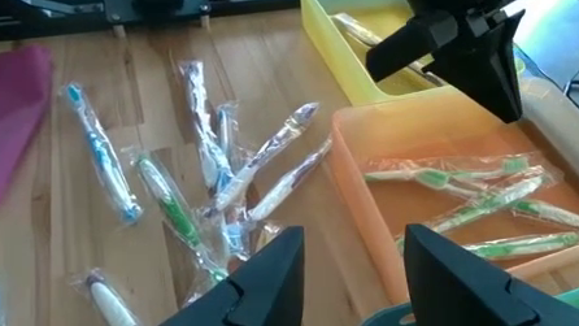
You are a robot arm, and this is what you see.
point 560,55 vs point 349,234 nearer camera: point 349,234
point 310,164 distance to camera: 16.0 inches
distance from camera to point 358,207: 14.2 inches
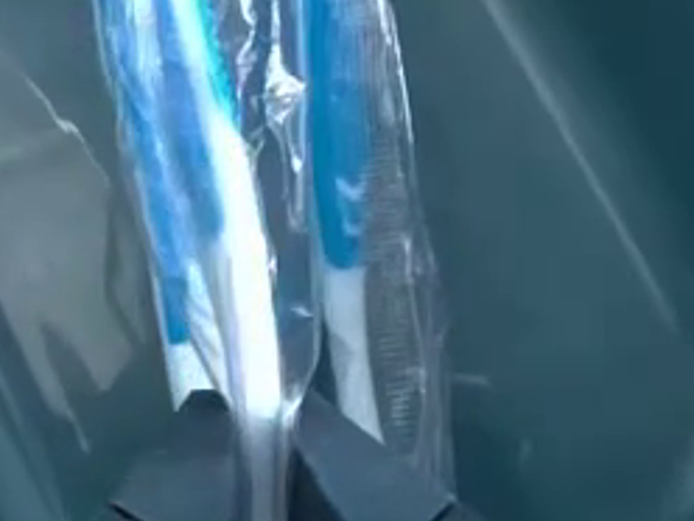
point 247,284 distance to camera: 4.5 inches
distance from camera to point 636,499: 5.9 inches
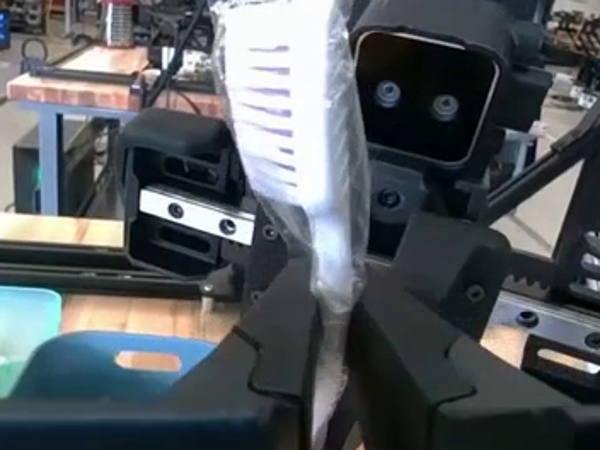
point 280,374 distance to camera: 2.5 inches
distance from camera to point 450,229: 6.4 inches
